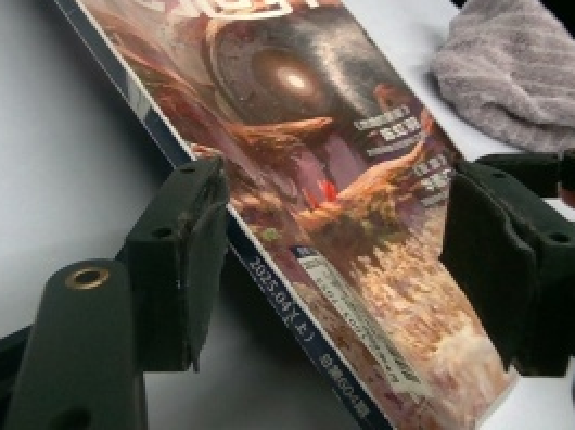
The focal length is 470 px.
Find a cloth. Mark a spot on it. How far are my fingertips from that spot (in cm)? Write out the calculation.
Where the fingertips would meet: pixel (331, 200), depth ≈ 11.4 cm
Cloth: pixel (519, 77), depth ≈ 32.1 cm
Forward = object depth - fingertip depth = 32.1 - 11.4 = 20.7 cm
Right of the fingertips ≈ 14.7 cm
Down from the fingertips ≈ -7.1 cm
Distance = √(forward² + right² + down²) = √(20.7² + 14.7² + (-7.1)²) = 26.4 cm
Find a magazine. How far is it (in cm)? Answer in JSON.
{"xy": [254, 77], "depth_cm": 21.8}
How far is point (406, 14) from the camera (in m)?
0.43
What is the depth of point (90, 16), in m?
0.15
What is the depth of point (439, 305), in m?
0.17
